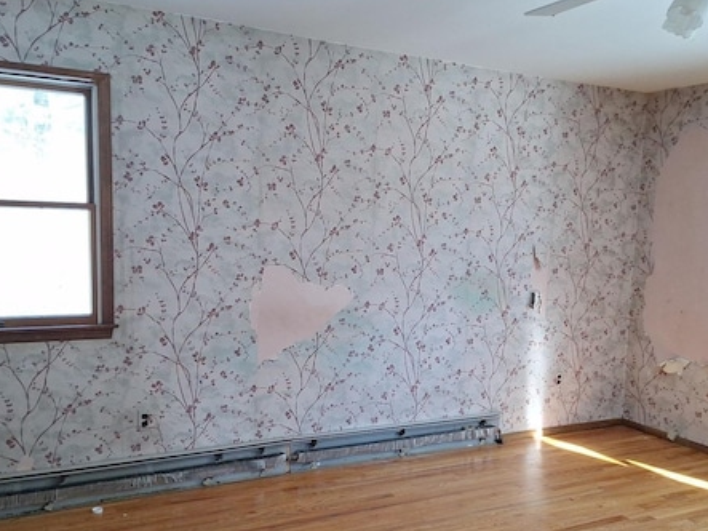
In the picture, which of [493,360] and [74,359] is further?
[493,360]

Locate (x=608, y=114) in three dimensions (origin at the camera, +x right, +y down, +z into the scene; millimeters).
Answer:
(1712, -1015, 4417)

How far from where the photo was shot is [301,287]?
354 cm

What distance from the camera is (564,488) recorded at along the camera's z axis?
11.2 feet

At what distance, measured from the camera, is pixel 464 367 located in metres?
4.07

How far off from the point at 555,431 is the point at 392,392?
1.32m

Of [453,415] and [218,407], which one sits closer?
[218,407]

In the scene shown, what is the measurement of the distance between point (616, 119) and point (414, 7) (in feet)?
7.22

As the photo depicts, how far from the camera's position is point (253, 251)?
11.2 ft

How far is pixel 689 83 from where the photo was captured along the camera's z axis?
4.19 m

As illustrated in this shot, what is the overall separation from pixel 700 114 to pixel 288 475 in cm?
338

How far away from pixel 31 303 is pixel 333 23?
75.6 inches

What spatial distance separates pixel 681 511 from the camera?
10.4 feet

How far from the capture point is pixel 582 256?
4.44 meters

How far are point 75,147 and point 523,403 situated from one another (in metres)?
3.08

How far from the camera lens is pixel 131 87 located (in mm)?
3102

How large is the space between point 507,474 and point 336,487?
0.98 metres

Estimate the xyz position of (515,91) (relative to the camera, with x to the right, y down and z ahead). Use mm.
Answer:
(1004, -1075, 4089)

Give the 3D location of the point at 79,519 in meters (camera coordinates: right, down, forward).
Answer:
(-1.24, 1.15, 2.94)

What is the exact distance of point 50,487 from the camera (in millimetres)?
3017

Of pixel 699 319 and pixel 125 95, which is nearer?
pixel 125 95
